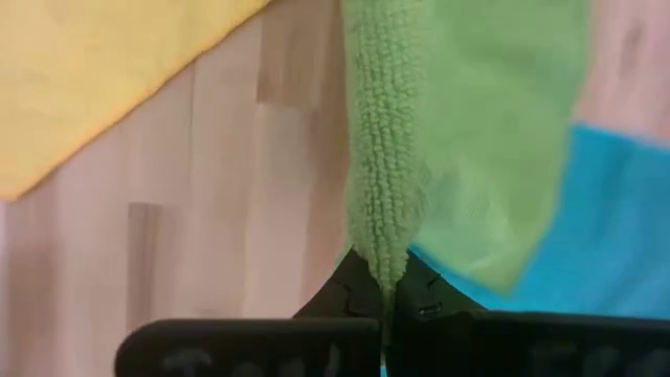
(1) So how far away from us is pixel (344, 115) in this picture?
Solution: About 23.8 cm
(2) Okay, pixel (626, 133) versus pixel (574, 320): which one's closer to the camera?
Solution: Pixel (574, 320)
(3) What's the range from the camera to pixel (587, 86)?
Solution: About 23.8 cm
(4) Compute the norm of the vector from pixel (587, 86) to pixel (184, 229).
Solution: About 30.6 cm
(5) How far into the scene is pixel (184, 229), counting from the camera?
Solution: About 24.8 cm
(6) Give the depth of pixel (272, 208) relative to the camera.
Solution: About 24.7 cm
(7) Quick one: depth of pixel (243, 35)?
Solution: About 23.0 cm
